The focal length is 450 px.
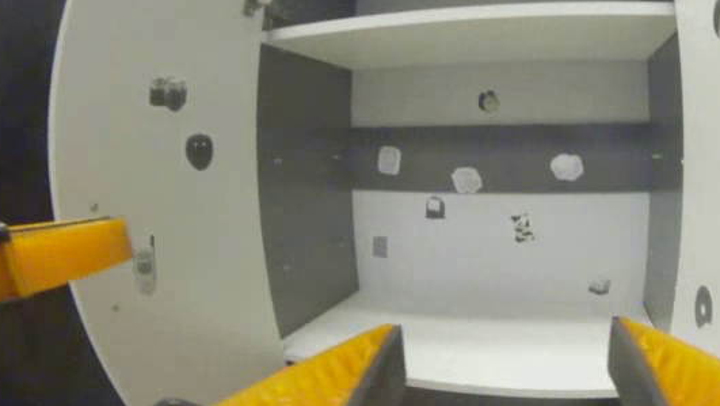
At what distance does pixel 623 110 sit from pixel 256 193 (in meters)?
0.525

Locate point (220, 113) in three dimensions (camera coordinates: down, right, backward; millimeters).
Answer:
(-104, -161, -461)

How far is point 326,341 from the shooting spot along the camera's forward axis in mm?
596

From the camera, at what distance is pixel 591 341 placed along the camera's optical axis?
50.7cm

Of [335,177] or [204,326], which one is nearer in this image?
[204,326]

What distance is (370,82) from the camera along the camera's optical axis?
711 millimetres

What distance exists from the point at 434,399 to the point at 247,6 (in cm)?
69.7

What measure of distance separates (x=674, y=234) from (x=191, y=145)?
1.835 feet

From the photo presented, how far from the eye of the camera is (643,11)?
30.2 centimetres

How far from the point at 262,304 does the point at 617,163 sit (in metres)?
0.548

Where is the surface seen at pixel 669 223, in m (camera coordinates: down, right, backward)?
(0.041, 0.378, -0.441)

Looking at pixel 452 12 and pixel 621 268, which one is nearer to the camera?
pixel 452 12

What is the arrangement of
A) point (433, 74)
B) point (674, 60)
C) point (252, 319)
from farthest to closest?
point (433, 74), point (252, 319), point (674, 60)

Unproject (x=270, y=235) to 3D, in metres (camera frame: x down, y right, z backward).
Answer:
(0.049, -0.119, -0.562)

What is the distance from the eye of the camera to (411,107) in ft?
2.260

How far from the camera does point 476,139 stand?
65.1 centimetres

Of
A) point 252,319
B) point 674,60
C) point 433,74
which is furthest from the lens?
point 433,74

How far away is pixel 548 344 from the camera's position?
20.80 inches

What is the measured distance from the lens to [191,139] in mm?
432

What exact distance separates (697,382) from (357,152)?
2.268 ft

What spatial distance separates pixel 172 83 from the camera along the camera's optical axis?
1.306 feet

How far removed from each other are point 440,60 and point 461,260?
36.7 centimetres
